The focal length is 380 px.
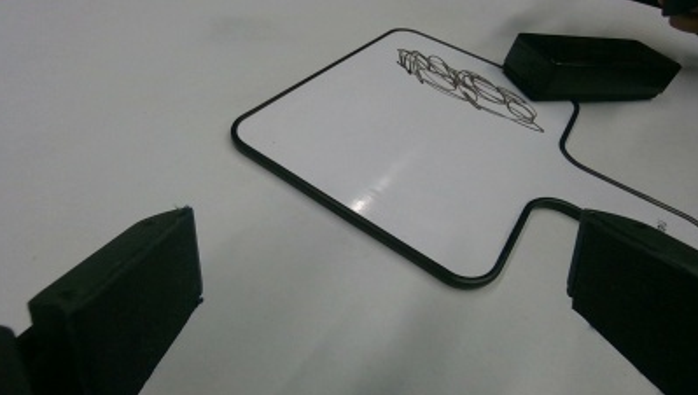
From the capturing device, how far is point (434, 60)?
0.297 metres

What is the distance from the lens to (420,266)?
0.174 metres

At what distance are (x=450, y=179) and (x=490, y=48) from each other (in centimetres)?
18.0

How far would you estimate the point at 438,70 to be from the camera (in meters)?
0.287

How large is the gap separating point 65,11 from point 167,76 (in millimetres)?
129

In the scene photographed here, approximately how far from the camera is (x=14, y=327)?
0.139 metres

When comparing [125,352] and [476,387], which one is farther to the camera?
[476,387]

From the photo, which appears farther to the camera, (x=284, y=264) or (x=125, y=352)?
(x=284, y=264)

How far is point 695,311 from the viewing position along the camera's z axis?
0.201ft

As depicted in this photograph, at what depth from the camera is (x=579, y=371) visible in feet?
0.493

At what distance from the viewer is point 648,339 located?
70 mm

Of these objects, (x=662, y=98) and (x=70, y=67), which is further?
(x=662, y=98)

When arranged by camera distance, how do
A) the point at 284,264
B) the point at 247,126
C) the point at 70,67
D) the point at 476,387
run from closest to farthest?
the point at 476,387 < the point at 284,264 < the point at 247,126 < the point at 70,67

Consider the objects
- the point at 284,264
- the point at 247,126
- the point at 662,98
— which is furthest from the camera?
the point at 662,98

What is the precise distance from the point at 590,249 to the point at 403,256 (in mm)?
102

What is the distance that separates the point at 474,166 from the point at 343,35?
17.0 cm

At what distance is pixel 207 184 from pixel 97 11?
0.221 meters

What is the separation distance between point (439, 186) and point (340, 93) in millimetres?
97

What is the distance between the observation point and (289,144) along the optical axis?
0.707 feet

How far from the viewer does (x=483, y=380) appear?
0.144 m

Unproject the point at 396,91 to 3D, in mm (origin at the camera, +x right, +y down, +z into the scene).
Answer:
(33, -73, 262)

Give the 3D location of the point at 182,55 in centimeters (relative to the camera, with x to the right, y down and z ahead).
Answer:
(-11.9, -10.3, 27.2)

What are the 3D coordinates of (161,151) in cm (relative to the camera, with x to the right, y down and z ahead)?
(-10.2, -2.5, 20.6)
